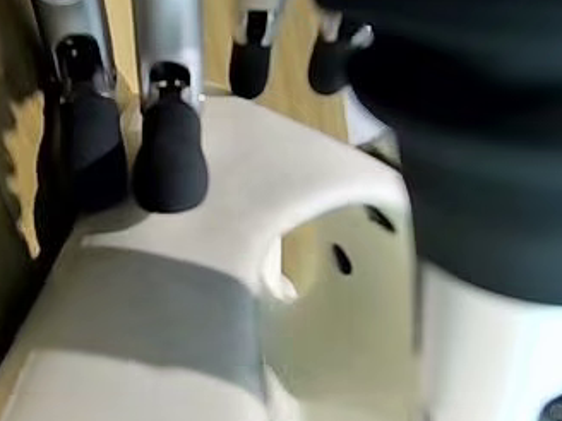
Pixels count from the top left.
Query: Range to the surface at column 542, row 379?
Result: It's 3.7 inches away.
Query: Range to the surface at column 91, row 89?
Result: It's 5.8 inches away.
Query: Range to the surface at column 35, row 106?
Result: It's 6.1 inches away.
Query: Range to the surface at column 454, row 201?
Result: It's 2.8 inches away.
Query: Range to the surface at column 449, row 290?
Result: It's 3.3 inches away.
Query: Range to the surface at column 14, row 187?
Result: It's 5.6 inches away.
